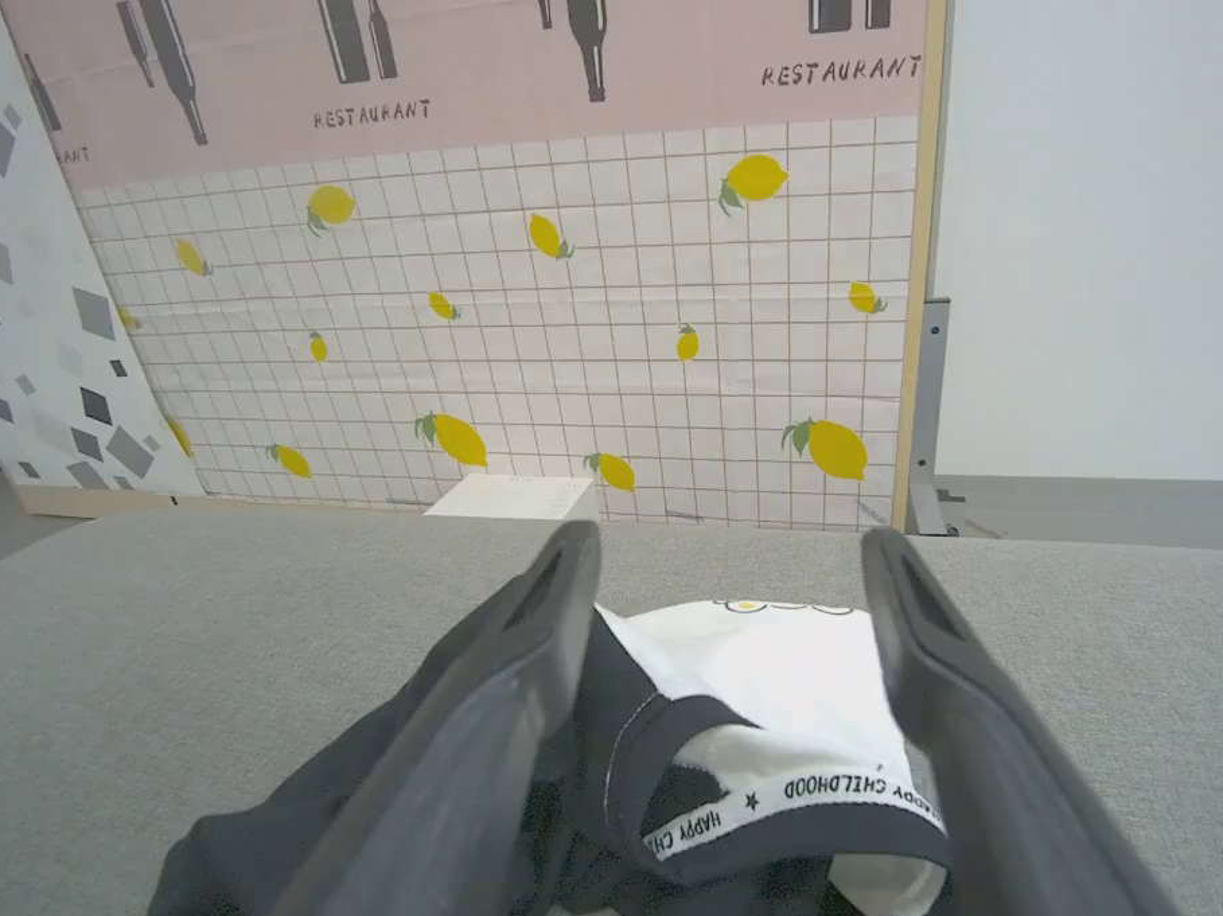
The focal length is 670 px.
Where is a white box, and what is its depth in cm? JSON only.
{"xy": [494, 495], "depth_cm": 102.2}
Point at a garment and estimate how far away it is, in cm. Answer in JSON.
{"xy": [727, 818], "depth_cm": 20.8}
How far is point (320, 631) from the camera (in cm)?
37.7
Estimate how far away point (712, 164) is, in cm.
80.4
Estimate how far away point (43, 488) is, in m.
1.332
